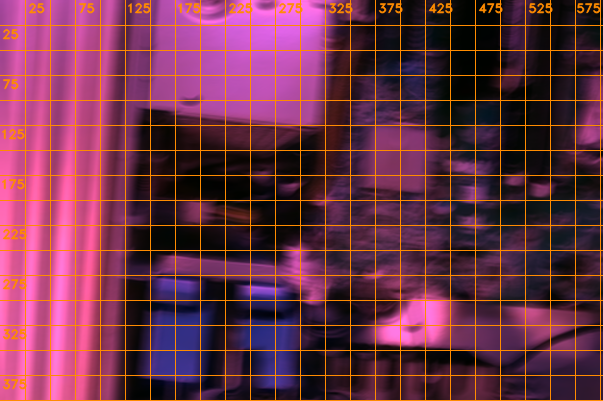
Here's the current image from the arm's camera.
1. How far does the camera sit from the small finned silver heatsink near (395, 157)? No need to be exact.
314 mm.
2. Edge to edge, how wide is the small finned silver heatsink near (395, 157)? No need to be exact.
45 mm.
